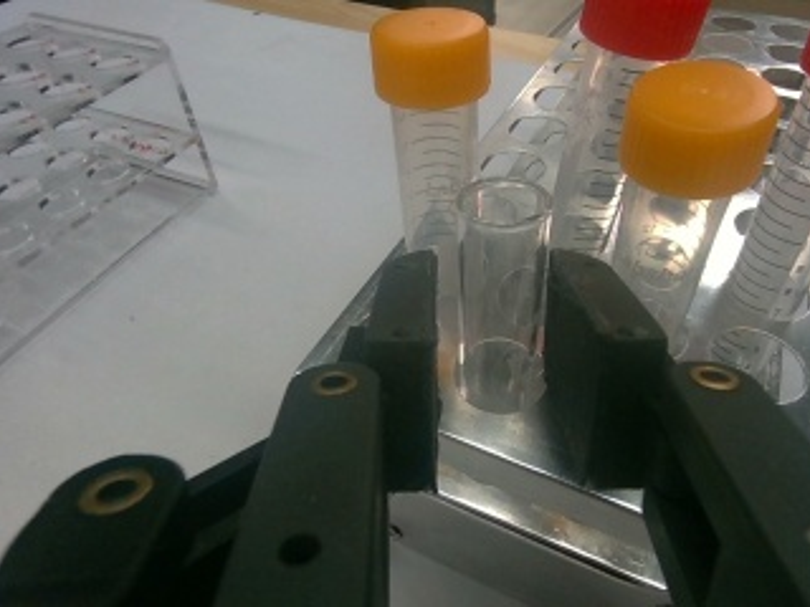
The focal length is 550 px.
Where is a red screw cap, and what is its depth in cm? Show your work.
Pixel: (641, 29)
Edges: (583, 30), (697, 30)
Span in the image = 697 - 583 = 114 px
True span ≈ 1.9 cm
Distance = focal length × true span / span in the image = 550 × 1.9 / 114 = 9.2 cm
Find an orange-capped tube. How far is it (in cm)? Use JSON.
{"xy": [704, 107], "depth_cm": 7.5}
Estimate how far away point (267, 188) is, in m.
0.278
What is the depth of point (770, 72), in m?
0.203
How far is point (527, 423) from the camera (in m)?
0.102
